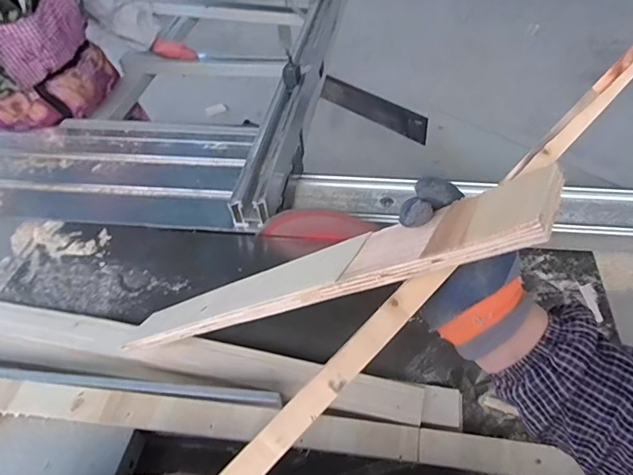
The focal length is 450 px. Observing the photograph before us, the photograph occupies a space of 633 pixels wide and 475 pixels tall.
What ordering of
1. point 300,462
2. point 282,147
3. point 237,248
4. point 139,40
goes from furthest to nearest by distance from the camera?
point 139,40
point 282,147
point 237,248
point 300,462

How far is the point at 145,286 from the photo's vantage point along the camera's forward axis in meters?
0.815

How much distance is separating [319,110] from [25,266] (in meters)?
2.170

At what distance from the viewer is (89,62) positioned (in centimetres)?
124.3

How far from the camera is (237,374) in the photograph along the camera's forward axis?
2.118ft

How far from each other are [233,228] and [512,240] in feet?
2.325

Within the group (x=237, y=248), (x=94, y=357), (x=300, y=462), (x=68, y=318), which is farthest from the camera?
(x=237, y=248)

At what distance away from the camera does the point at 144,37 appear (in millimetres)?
1342

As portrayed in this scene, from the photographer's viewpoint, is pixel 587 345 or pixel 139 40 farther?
pixel 139 40

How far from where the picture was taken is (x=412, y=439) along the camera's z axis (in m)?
0.548

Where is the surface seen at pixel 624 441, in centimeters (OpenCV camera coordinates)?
(22.5, 14.9, 30.4)

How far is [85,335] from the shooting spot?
72.5 centimetres

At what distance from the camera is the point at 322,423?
22.30 inches

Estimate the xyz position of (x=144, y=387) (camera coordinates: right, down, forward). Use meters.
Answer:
(-0.221, 0.196, 0.604)

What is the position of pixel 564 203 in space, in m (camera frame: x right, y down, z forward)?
(0.570, -0.078, 0.997)

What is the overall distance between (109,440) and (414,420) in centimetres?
41.5

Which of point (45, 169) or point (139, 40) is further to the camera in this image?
point (139, 40)

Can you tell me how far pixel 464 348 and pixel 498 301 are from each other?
0.157 feet

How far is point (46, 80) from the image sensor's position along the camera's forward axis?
115.9 cm

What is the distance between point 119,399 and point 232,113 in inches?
95.55

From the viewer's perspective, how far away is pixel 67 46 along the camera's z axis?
1149 millimetres

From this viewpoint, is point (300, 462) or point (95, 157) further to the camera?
point (95, 157)

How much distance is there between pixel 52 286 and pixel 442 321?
0.728m
